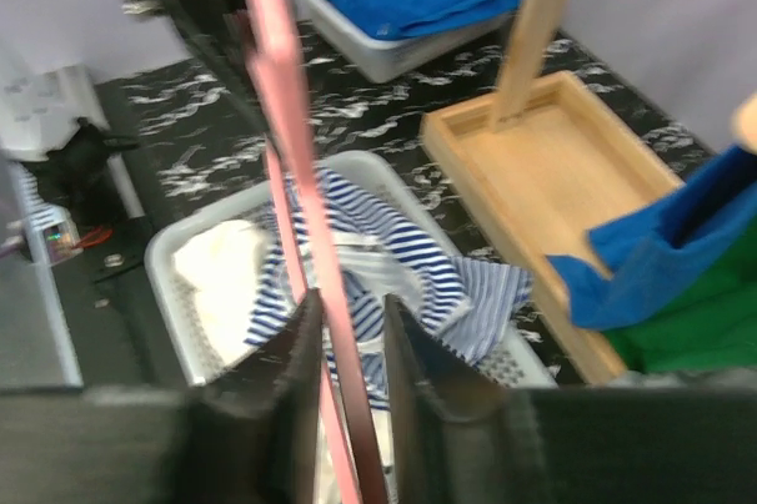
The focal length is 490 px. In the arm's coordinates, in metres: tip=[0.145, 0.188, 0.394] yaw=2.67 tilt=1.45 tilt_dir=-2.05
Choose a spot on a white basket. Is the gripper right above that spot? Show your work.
White basket: pixel (366, 170)
Where the gripper would land: (356, 476)
Offset right in the image ≈ 0.012 m
Offset up in the image ≈ 0.297 m
Image right, in the arm's axes = (cos(yaw), sin(yaw)) = (cos(2.67), sin(2.67)) = (-0.891, 0.454)
Image up, in the arm's axes = (-sin(yaw), cos(yaw)) = (-0.454, -0.891)
Move = offset right × image right + offset up × image up = 0.012 × (-0.891, 0.454) + 0.297 × (-0.454, -0.891) = (-0.146, -0.259) m
New position = tip + move = (0.145, 0.188) + (-0.146, -0.259) = (-0.001, -0.071) m
Length of the move = √((-0.146)² + (-0.259)²) = 0.297 m
Lined up (within 0.02 m)? 0.297 ≥ 0.02, so no
